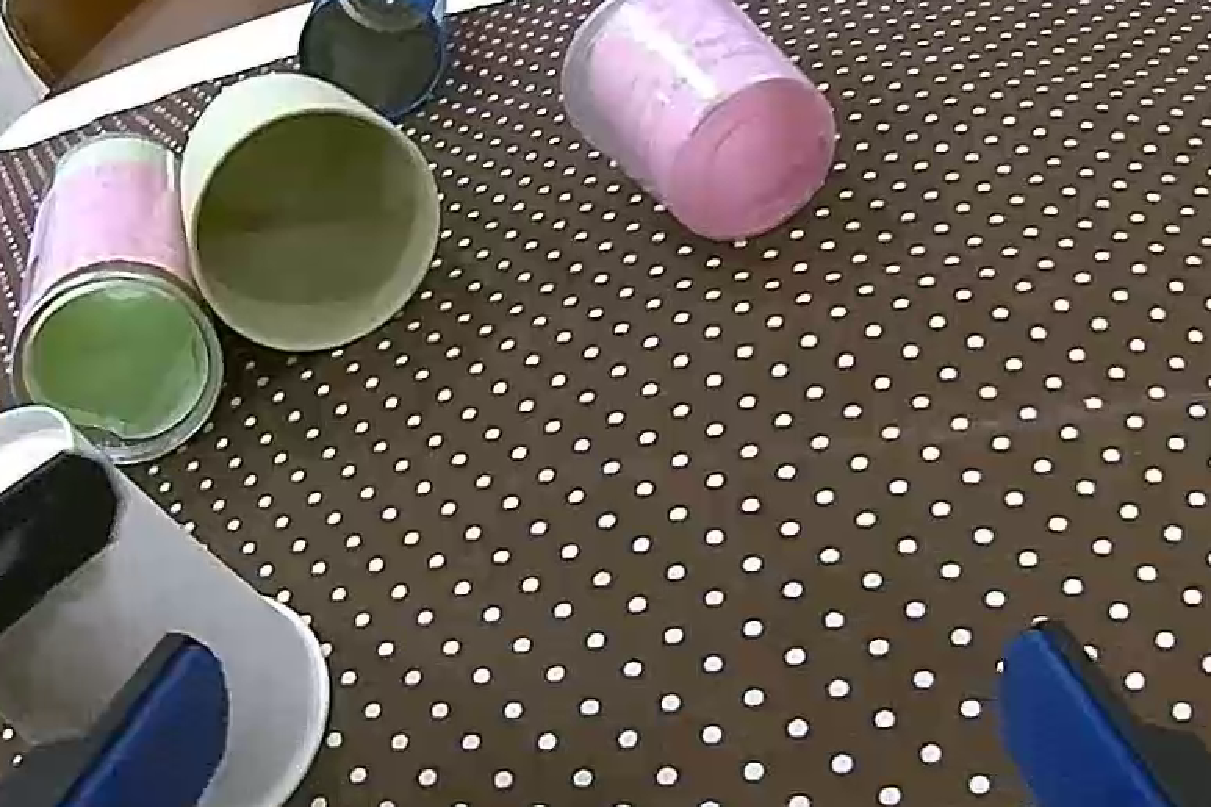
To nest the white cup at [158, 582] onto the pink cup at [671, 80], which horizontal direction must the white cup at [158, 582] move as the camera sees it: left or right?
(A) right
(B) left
A
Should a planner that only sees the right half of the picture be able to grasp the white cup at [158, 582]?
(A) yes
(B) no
B
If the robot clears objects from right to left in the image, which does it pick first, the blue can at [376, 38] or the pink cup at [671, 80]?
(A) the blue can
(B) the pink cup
B
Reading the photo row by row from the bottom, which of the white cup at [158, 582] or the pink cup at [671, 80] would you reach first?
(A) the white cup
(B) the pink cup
A
